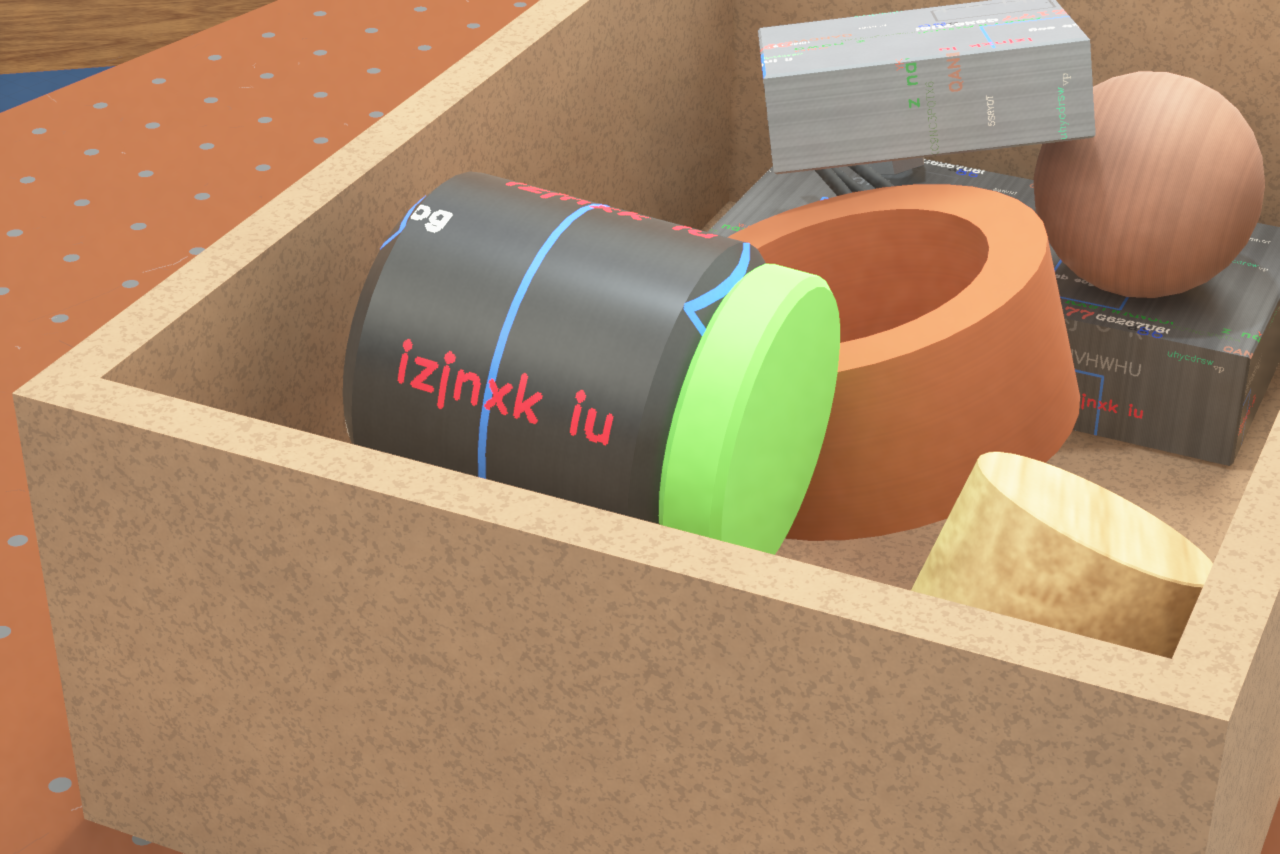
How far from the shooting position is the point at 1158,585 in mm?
470

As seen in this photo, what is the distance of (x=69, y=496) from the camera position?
19.59 inches

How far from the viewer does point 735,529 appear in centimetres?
50.6

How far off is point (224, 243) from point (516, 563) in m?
0.142

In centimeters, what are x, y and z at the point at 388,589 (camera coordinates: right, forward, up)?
(-5.2, 46.9, -3.3)

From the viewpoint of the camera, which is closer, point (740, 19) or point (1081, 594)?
point (1081, 594)

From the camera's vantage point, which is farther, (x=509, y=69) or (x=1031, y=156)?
(x=1031, y=156)

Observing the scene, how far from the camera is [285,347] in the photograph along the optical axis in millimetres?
564

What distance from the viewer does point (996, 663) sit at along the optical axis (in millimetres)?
412

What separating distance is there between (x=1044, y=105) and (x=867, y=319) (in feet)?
0.252

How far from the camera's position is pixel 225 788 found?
0.524m

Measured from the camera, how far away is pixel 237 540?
0.481 metres

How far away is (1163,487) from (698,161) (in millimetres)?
211

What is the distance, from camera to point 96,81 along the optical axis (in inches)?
36.50

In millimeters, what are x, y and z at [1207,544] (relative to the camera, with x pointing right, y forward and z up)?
(160, 645, -33)

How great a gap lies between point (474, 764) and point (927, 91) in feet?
0.811

